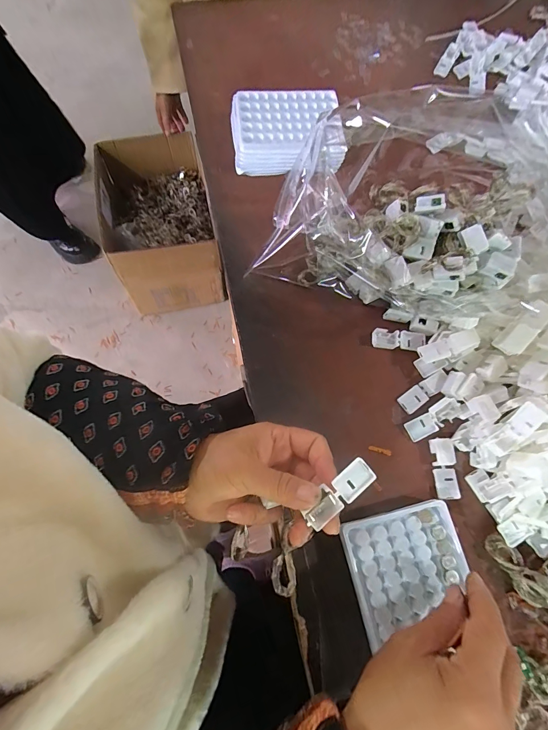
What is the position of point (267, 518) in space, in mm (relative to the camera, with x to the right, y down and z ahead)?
(-5, 114, 261)

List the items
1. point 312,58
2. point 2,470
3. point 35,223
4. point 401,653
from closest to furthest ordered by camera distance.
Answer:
point 2,470
point 401,653
point 312,58
point 35,223

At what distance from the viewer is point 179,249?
879 millimetres

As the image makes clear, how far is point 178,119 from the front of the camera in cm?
101.6

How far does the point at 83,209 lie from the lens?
125.2 cm

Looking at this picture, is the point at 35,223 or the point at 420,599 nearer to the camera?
the point at 420,599

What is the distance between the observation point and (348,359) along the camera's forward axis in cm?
37.3

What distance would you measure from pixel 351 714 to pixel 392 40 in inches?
30.60

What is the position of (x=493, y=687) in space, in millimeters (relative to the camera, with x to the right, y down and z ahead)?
(120, 177, 193)

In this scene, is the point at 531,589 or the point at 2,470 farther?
the point at 531,589

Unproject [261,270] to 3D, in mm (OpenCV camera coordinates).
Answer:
(-14, -106, 394)

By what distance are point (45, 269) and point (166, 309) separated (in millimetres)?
447

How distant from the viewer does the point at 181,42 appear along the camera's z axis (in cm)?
51.6

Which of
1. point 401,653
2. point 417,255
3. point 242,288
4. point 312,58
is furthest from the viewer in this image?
point 312,58

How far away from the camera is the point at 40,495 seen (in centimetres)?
20.3

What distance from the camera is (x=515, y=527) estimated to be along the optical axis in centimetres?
31.2

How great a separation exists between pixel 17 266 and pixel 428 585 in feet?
4.690

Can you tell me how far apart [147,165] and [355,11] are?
0.715 meters

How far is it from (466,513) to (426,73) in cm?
59.6

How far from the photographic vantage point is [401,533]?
30.2cm

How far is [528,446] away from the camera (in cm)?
31.7

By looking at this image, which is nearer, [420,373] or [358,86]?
[420,373]

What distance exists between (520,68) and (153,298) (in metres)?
0.921
